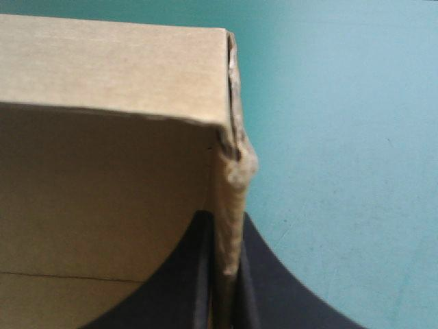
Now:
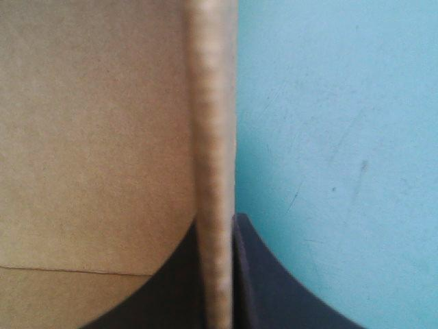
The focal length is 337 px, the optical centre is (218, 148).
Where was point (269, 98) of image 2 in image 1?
[269, 198]
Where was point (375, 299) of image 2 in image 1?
out of view
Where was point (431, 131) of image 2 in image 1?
out of view
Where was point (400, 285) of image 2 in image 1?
out of view
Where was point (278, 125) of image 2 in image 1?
[286, 236]
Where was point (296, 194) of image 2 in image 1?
out of view
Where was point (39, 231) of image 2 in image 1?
out of view
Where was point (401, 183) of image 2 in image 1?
out of view
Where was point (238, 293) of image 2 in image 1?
on the gripper
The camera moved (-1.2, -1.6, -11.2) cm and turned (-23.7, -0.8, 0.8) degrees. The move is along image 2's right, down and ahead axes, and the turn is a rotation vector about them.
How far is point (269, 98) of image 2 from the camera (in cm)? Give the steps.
Same point in image 1: (269, 198)
Lens distortion: small
Corrected for the turn = (269, 198) rotated by (23.7, 0.8, -0.8) degrees = (275, 55)
Disparity in y = 55 - 98 = -43 px
Pixels from centre = 55 - 148 = -93 px
Depth = (focal length × move down - pixels from centre × move ahead) / disparity = (337 × (-1.6) - (-93) × (-11.2)) / (-43) = (-539.2 - 1041.6) / (-43) = -1580.8 / (-43) = 36.8 cm
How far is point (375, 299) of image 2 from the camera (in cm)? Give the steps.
Same point in image 1: out of view, so can't triangulate
Depth ≈ 32.3 cm
